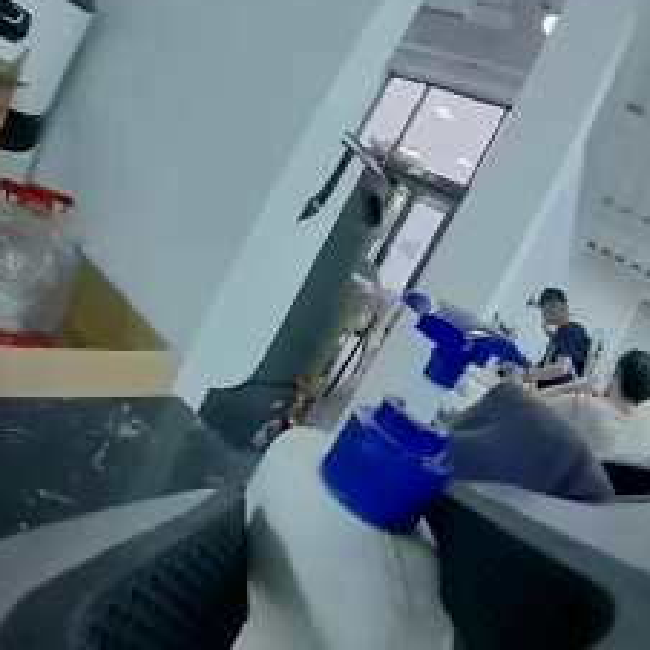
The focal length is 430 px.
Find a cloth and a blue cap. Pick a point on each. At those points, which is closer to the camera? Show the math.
Cloth: pixel (533, 438), depth ≈ 12.9 cm
Blue cap: pixel (383, 461), depth ≈ 9.4 cm
Depths: 9.4 < 12.9
Closer: blue cap
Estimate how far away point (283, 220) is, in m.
0.724
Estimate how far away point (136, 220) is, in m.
0.811
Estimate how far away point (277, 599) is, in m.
0.086
